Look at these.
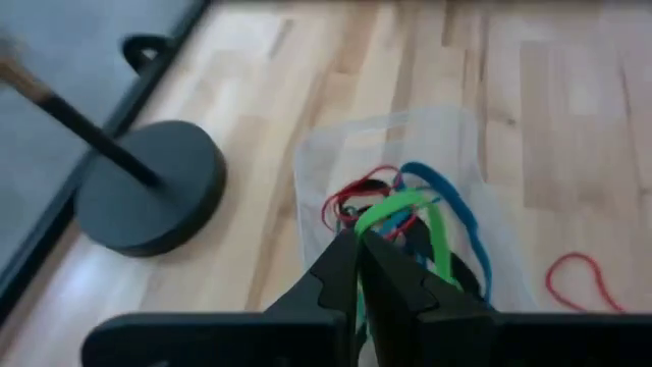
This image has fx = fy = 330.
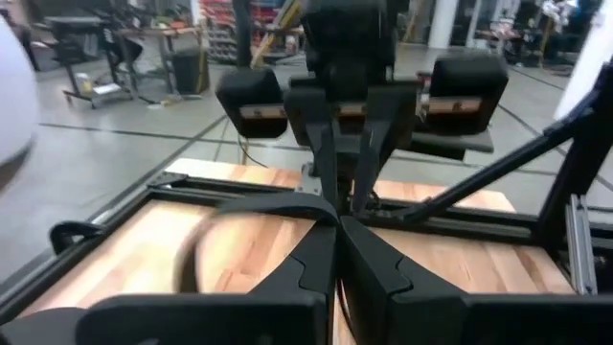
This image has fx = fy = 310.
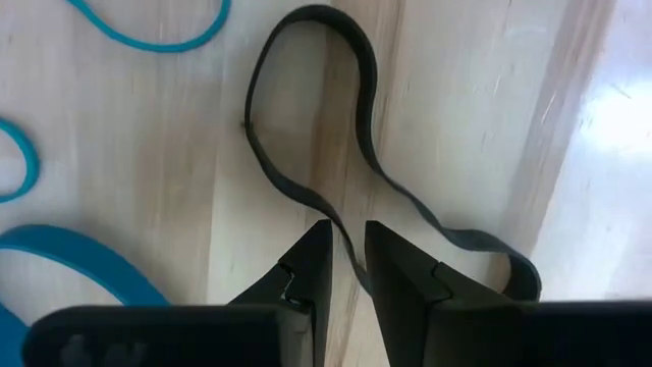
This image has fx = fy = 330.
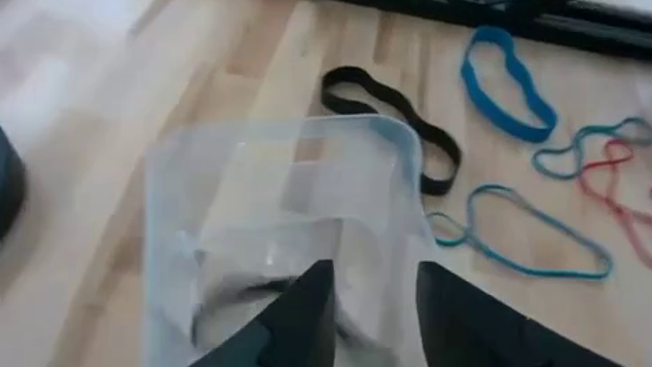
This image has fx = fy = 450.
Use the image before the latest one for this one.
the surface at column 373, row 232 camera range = 9.8 centimeters
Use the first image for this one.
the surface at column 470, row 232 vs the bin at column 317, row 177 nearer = the surface at column 470, row 232
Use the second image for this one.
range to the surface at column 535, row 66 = 480.5 centimeters
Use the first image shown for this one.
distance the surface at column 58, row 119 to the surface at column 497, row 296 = 36.0 centimeters
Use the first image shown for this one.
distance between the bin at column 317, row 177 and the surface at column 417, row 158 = 10.1 centimeters
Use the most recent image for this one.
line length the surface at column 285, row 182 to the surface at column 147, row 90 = 14.2 centimeters
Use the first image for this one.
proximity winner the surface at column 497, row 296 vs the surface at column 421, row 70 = the surface at column 497, row 296
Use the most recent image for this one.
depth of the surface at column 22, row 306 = 24.2 centimeters
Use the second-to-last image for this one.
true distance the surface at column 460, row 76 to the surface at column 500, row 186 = 4.5 centimeters
